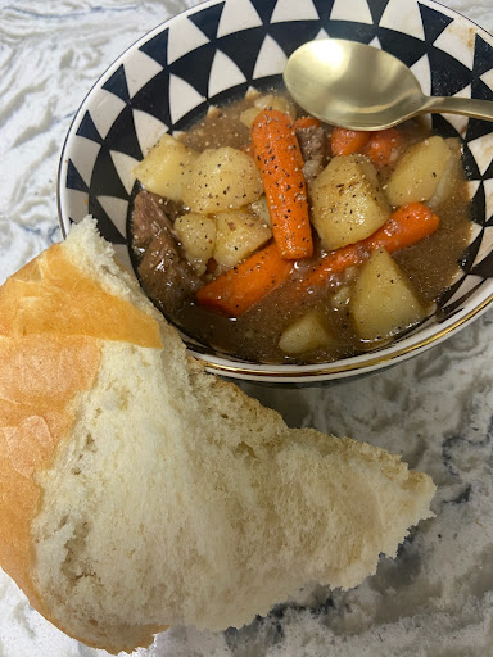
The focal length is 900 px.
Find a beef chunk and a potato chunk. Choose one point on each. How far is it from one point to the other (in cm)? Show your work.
Beef chunk: pixel (162, 254), depth ≈ 32.6 cm
Potato chunk: pixel (347, 202), depth ≈ 31.8 cm
Offset across the image ≈ 6.9 cm
Depth offset = 32.6 - 31.8 = 0.8 cm
Distance = √(offset across the image² + depth offset²) = √(6.9² + 0.8²) = 6.9 cm
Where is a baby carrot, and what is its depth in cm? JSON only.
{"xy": [283, 182], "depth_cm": 32.8}
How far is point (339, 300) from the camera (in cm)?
31.9
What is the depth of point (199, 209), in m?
0.335
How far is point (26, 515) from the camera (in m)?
0.249
